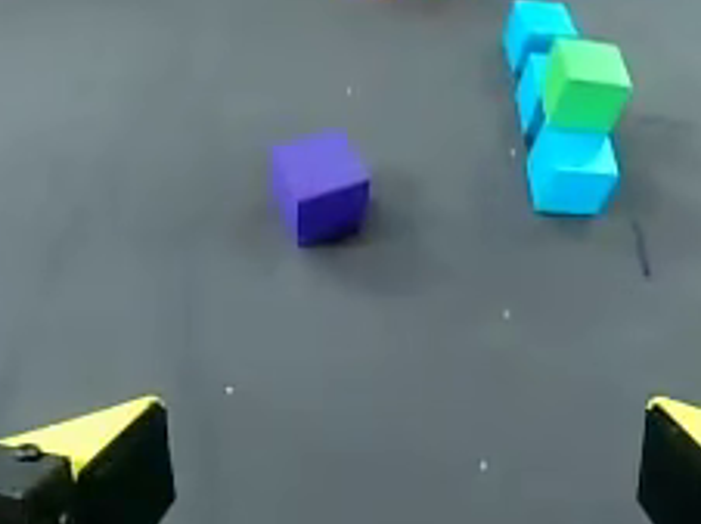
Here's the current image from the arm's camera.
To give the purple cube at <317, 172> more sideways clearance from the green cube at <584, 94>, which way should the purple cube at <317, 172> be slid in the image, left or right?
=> left
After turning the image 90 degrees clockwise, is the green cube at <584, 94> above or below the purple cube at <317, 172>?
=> below
